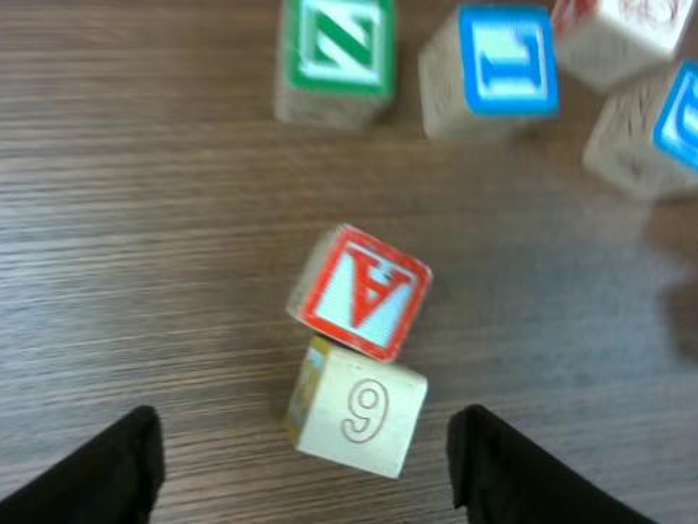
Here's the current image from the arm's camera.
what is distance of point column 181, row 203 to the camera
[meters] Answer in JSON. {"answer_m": 0.151}
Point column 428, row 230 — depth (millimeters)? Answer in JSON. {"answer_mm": 170}
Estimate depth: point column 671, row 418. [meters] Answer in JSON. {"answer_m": 0.189}
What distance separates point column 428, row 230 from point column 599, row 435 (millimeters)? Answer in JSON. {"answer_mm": 101}
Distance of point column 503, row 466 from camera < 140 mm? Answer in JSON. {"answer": true}
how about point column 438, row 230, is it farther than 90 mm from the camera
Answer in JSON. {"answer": true}
